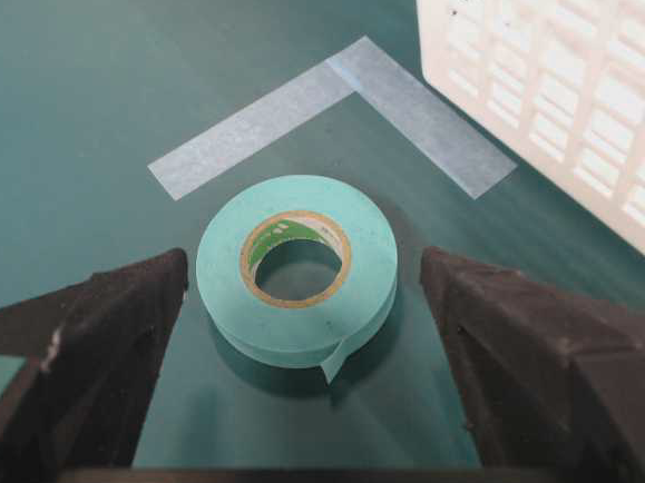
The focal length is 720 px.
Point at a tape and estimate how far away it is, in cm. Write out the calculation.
Location: (314, 331)
Edge pixels: (231, 342), (367, 197)
Span in pixels = √((367 - 231)² + (342 - 197)²) = 199 px
True span ≈ 5.4 cm
Depth = focal length × true span / span in pixels = 720 × 5.4 / 199 = 19.5 cm
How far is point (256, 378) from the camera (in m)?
0.187
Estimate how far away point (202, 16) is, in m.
0.262
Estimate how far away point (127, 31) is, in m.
0.262
